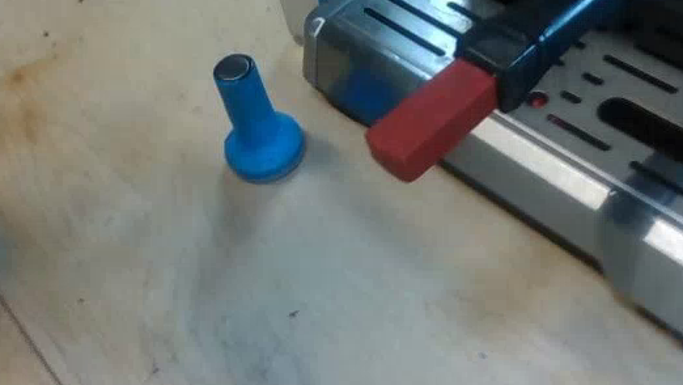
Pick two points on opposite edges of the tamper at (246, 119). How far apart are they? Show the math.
Physical size ≈ 7.5 cm
Endpoints: (213, 72), (285, 175)
Apparent size = √((285 - 213)² + (175 - 72)²) = 126 px
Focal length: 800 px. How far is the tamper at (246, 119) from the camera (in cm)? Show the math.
Distance = focal length · physical size / apparent size = 800 · 7.5 / 126 = 47.6 cm
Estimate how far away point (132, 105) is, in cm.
56.4
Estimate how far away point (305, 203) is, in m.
0.478
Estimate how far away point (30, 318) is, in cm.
47.9
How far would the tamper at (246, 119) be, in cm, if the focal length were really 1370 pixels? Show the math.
Distance = focal length · physical size / apparent size = 1370 · 7.5 / 126 = 81.5 cm
